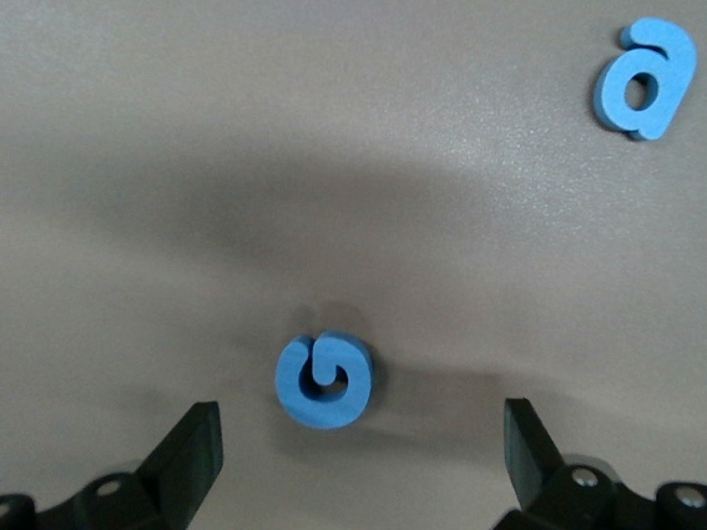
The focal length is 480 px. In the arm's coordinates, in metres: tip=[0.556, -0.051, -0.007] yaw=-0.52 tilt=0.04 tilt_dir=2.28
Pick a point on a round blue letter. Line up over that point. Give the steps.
Round blue letter: at (323, 378)
Spot straight below the gripper: (363, 408)
Offset right in the image: about -0.012 m
Offset up in the image: about 0.014 m
Image right, in the arm's axes = (cos(yaw), sin(yaw)) = (cos(-0.52), sin(-0.52)) = (0.868, -0.497)
Image up, in the arm's axes = (-sin(yaw), cos(yaw)) = (0.497, 0.868)
Move = offset right * image right + offset up * image up = -0.012 * (0.868, -0.497) + 0.014 * (0.497, 0.868) = (-0.003, 0.018) m
New position = tip + move = (0.556, -0.051) + (-0.003, 0.018) = (0.553, -0.033) m
Length of the move = sqrt((-0.003)^2 + 0.018^2) = 0.018 m
Lined up before moving (within 0.02 m)? 0.018 < 0.02, so yes
